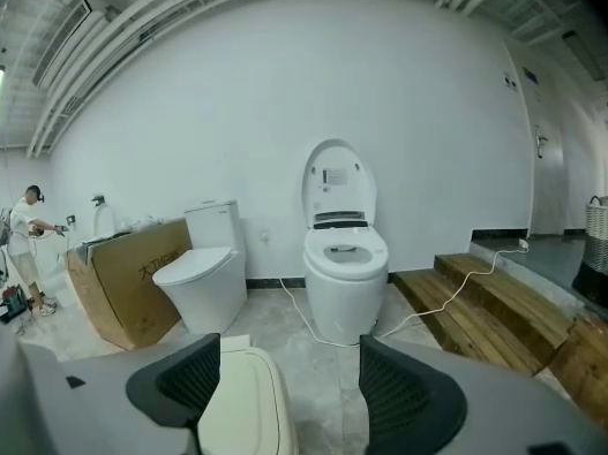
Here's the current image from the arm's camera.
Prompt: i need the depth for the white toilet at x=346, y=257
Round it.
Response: roughly 93 centimetres

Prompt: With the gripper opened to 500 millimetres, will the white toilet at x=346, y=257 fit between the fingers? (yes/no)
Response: yes

